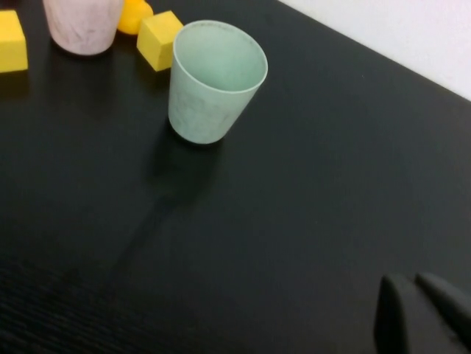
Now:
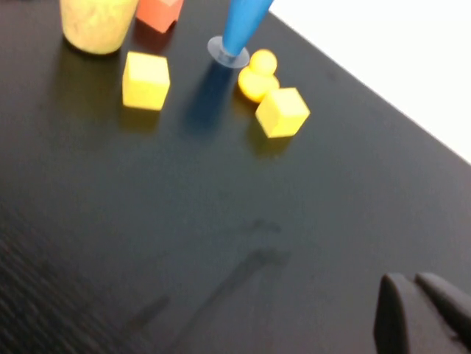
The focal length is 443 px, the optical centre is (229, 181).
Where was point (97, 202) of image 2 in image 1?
out of view
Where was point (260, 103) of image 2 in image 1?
[138, 36]
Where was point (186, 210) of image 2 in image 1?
[79, 173]
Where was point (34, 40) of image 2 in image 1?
out of view
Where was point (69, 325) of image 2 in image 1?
out of view
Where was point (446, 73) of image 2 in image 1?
out of view
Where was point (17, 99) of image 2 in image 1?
out of view
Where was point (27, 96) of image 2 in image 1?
out of view
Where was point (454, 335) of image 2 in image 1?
on the gripper
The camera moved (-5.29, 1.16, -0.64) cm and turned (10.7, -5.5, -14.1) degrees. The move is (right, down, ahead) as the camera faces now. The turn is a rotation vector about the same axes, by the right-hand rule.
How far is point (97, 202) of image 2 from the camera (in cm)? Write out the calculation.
Match in image 1: out of view, so can't triangulate
Depth by eye ≈ 34.6 cm
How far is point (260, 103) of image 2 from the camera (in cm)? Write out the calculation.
Match in image 1: (138, 36)
Lens distortion: small
With the camera's turn undone = (138, 36) rotated by (-10.7, 5.5, 14.1) degrees = (210, 112)
Disparity in x = 210 - 260 = -50 px
Pixels from centre = 210 - 229 = -19 px
Depth = (focal length · move right - pixels from centre · move ahead) / disparity = (443 · (-5.29) - (-19) · (-0.64)) / (-50) = (-2343.47 - 12.16) / (-50) = -2355.63 / (-50) = 47.1 cm
